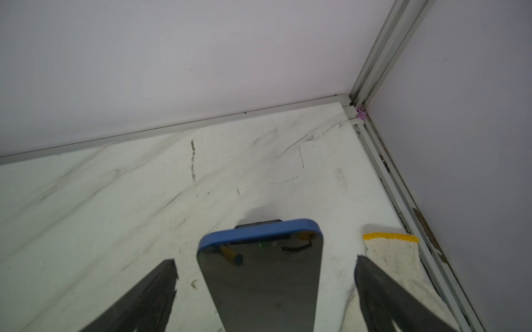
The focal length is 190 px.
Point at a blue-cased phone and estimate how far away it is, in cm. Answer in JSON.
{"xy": [259, 276], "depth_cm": 11.3}
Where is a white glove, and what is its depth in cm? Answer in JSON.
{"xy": [394, 259], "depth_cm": 23.2}
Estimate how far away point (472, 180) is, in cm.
22.9
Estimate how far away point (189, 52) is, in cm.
25.1
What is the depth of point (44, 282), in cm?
23.1
